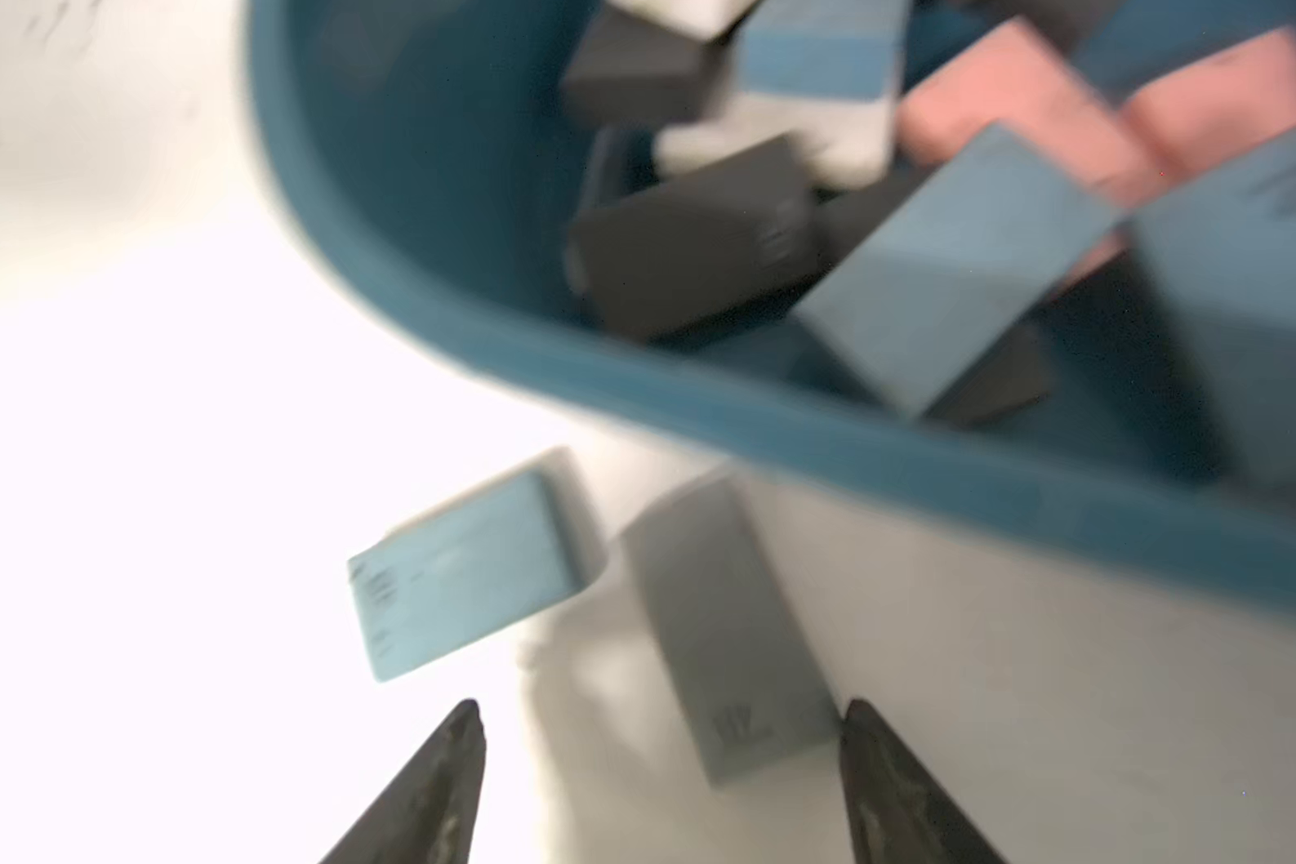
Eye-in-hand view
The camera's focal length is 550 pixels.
To put the teal storage box near 414,37 where the dark eraser near 708,242 is, should it go right or left in the photo? Format: JSON
Answer: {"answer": "right"}
Someone wants to drag the blue eraser near 817,44 to the teal storage box near 414,37. Do they drag it right or left in the picture? Format: JSON
Answer: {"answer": "left"}
As the frame is displayed, does the dark eraser near 708,242 sit down or up from the blue eraser near 817,44? Format: JSON
Answer: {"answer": "down"}
Within the camera frame, is the teal storage box near 414,37 situated up or down from the dark eraser near 708,242? Format: JSON
Answer: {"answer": "up"}
